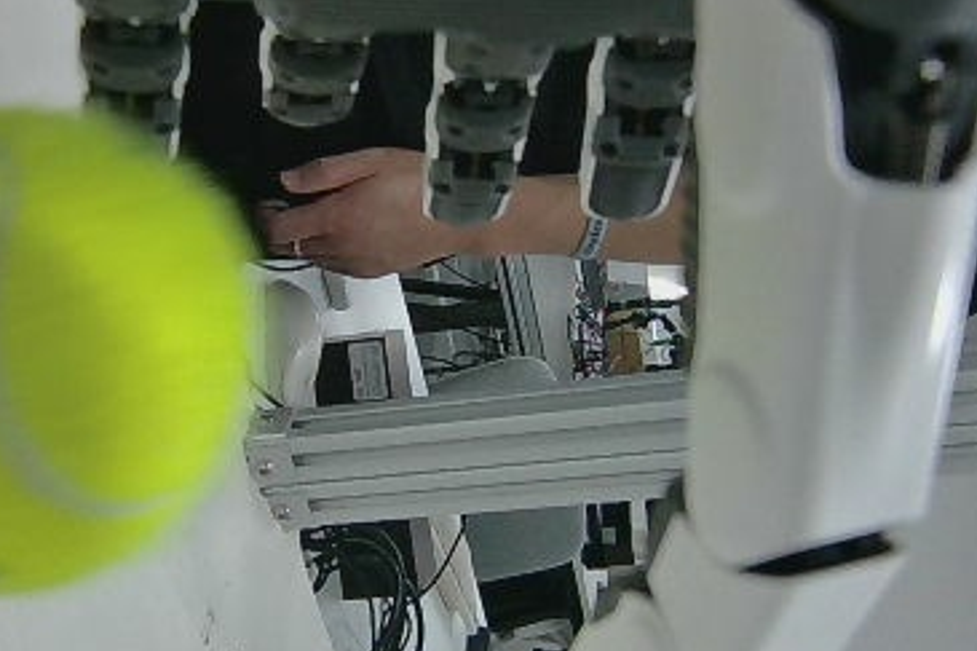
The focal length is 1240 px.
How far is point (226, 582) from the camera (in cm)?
62.9
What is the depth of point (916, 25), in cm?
7.4
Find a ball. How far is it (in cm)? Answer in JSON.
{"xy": [6, 322], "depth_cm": 11.6}
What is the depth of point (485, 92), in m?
0.20
